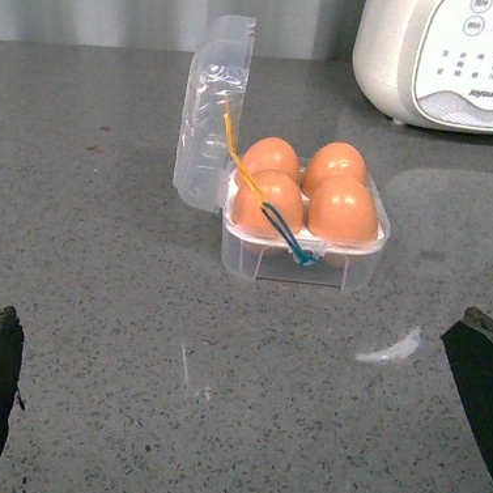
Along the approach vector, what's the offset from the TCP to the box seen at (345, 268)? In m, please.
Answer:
0.177 m
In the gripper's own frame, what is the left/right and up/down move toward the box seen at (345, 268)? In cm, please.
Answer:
right by 8.6 cm; down by 11.3 cm
